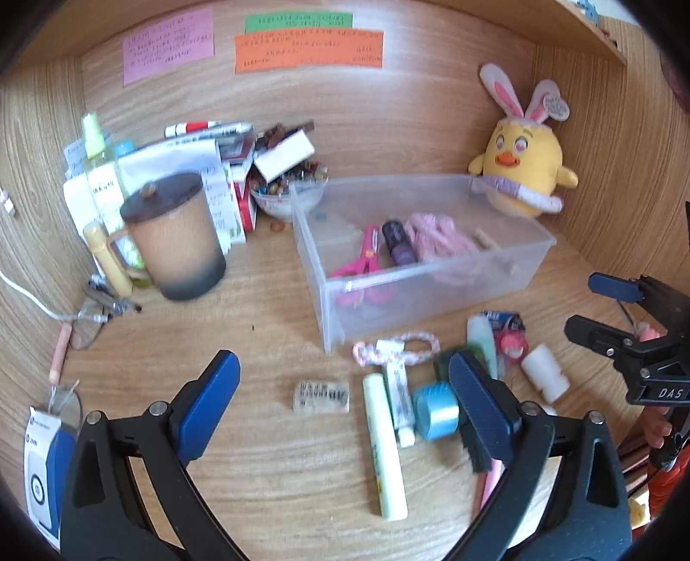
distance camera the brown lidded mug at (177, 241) 20.1 centimetres
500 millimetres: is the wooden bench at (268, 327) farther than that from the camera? no
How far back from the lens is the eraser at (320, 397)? 17.5 centimetres
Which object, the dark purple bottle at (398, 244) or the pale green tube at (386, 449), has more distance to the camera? the dark purple bottle
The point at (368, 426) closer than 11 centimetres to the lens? no
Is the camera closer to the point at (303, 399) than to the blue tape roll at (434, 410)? no
